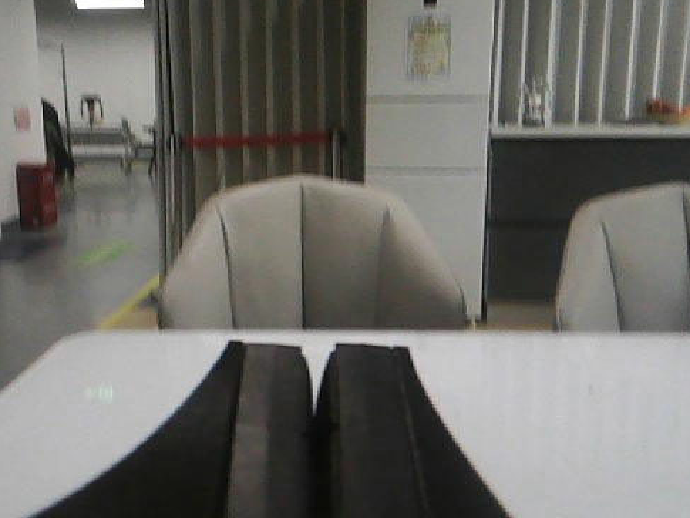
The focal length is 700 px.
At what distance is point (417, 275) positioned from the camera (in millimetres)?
1108

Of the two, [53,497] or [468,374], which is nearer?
[53,497]

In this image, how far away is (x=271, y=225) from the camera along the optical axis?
1160mm

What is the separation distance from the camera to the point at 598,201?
1124 millimetres

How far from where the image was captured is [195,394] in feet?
0.312

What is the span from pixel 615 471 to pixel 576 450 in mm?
40

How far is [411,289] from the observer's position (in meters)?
1.109

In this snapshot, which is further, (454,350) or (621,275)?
(621,275)

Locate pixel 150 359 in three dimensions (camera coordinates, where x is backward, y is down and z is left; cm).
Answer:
(-80.9, 11.7, 22.7)

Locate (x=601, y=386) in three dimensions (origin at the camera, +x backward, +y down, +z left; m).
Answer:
(-0.744, 0.132, -0.265)

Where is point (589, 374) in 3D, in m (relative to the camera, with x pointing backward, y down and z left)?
(-0.775, 0.125, -0.264)

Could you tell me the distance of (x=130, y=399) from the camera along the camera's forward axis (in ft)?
2.299

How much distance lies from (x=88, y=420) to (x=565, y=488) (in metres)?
0.421

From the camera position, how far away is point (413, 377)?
105 millimetres

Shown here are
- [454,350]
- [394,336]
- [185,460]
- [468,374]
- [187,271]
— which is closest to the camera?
[185,460]

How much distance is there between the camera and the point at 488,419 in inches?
26.17

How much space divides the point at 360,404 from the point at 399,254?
1.037m

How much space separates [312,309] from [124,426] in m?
0.556

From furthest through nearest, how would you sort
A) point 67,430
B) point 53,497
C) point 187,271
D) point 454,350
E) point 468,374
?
point 187,271, point 454,350, point 468,374, point 67,430, point 53,497

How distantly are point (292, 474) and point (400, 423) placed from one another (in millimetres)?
18

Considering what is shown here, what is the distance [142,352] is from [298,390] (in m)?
0.779

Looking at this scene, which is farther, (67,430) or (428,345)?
(428,345)

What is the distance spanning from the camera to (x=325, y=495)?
0.263 ft
